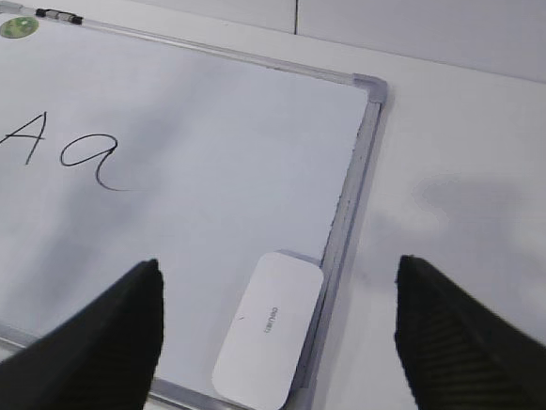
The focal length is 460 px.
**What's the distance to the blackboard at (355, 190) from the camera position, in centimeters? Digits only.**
50.6

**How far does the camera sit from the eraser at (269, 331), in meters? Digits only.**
0.385

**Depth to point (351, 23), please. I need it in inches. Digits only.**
25.2

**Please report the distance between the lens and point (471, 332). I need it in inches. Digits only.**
3.2

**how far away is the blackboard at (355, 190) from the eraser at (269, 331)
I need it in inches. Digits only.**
7.7

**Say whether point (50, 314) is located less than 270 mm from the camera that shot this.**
no

